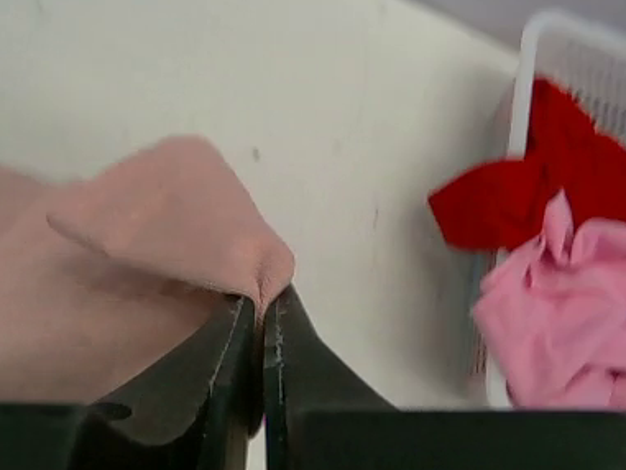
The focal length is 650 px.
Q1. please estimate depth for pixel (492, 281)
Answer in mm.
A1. 438

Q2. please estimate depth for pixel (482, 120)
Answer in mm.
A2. 635

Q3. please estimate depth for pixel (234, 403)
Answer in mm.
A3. 80

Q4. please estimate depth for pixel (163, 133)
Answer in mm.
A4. 522

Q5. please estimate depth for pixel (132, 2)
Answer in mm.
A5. 553

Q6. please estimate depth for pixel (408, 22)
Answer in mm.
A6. 639

